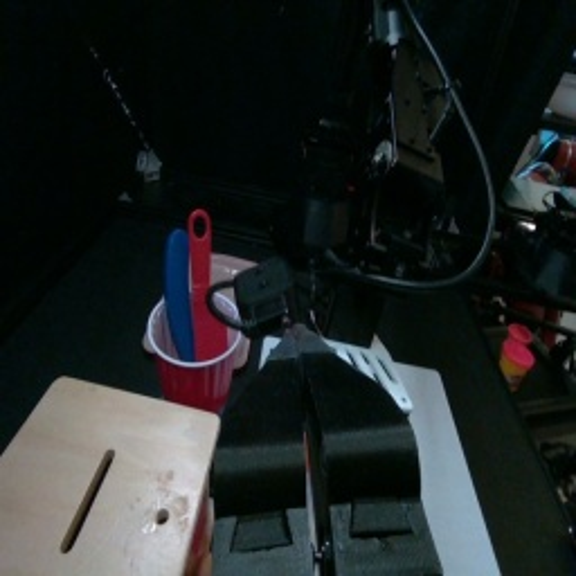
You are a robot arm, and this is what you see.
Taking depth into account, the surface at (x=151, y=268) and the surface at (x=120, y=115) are 29 centimetres apart.
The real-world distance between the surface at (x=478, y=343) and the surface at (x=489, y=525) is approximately 27 centimetres.
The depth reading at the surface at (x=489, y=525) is 41 centimetres.
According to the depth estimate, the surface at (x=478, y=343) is 62 centimetres from the camera.
